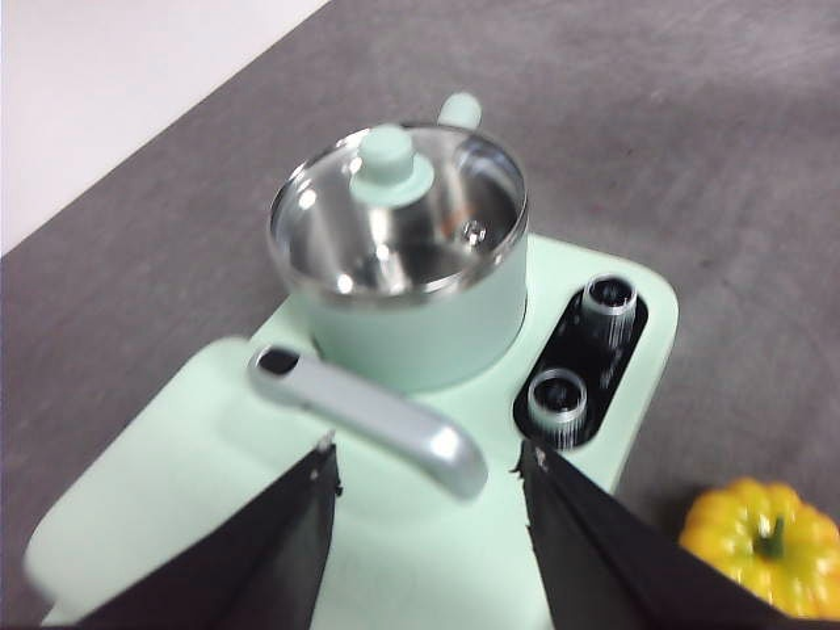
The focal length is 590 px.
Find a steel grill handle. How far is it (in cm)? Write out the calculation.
Position in the image: (374, 420)
Edge pixels: (254, 354), (486, 475)
Apparent size = sqrt((486 - 254)^2 + (475 - 354)^2) = 262 px
Real size ≈ 13.8 cm
Distance = focal length * real size / apparent size = 590 * 13.8 / 262 = 31.1 cm
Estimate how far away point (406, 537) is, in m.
0.289
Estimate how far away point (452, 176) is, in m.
0.392
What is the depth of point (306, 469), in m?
0.106
